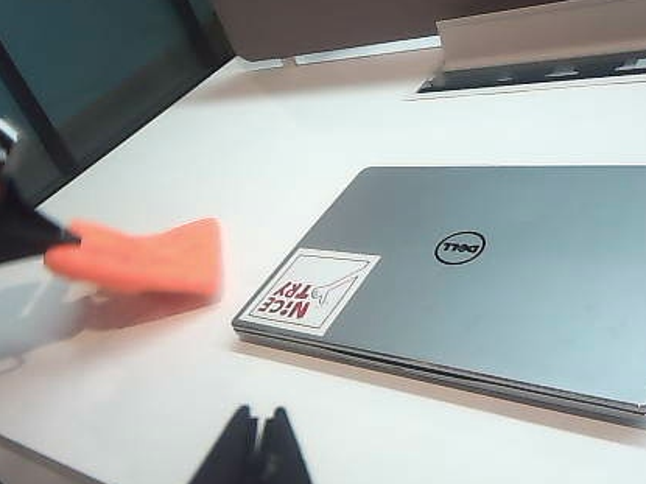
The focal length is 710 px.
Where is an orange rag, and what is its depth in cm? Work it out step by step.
Position in the image: (176, 259)
Edge pixels: (44, 256), (220, 256)
Apparent span = 220 − 44 = 176 px
True span ≈ 15.6 cm
Distance from the camera = focal length × true span / apparent span = 710 × 15.6 / 176 = 62.9 cm
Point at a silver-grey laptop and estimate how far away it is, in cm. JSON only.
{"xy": [533, 285], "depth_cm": 48.4}
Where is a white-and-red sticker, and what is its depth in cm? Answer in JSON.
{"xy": [315, 282], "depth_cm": 58.2}
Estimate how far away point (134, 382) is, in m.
0.590
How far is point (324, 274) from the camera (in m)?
0.585
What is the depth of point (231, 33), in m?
1.207
